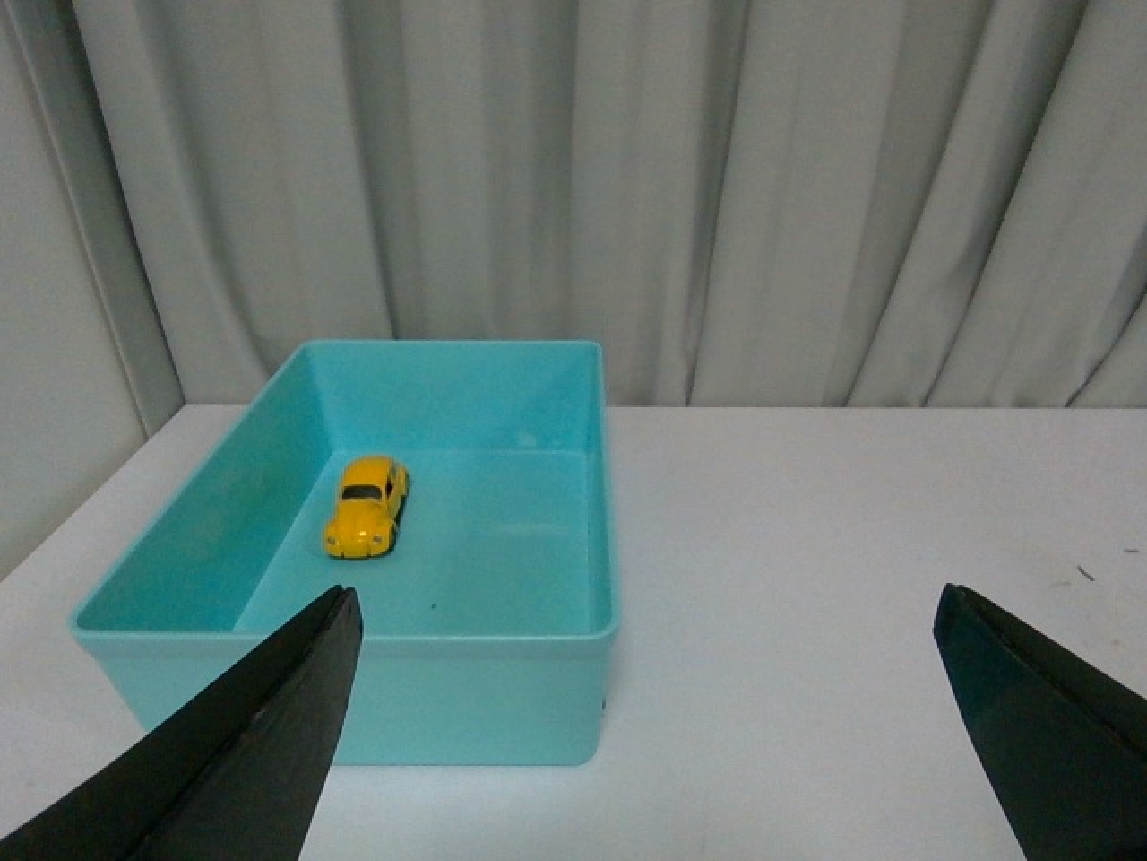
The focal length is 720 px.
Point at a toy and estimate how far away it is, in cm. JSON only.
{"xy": [368, 504], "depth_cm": 48.6}
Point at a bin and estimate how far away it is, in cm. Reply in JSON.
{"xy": [540, 702], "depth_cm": 32.9}
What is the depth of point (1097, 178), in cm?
55.4
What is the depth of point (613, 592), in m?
0.312
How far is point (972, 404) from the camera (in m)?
0.683
